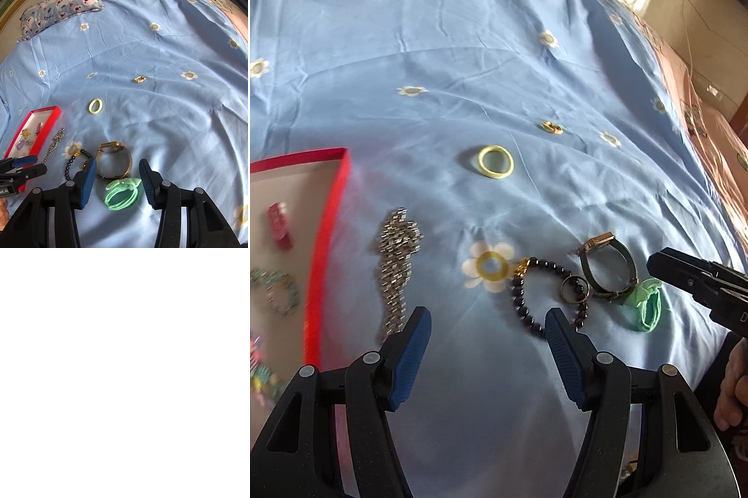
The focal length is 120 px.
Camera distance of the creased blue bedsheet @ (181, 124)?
The camera is 0.172 meters from the creased blue bedsheet @ (181, 124).
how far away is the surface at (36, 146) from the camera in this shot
Somewhere near 0.251 meters.
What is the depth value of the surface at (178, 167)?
About 0.131 meters.
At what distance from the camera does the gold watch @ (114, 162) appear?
The gold watch @ (114, 162) sits about 0.172 meters away.
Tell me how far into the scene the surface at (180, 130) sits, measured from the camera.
That's 0.164 meters.
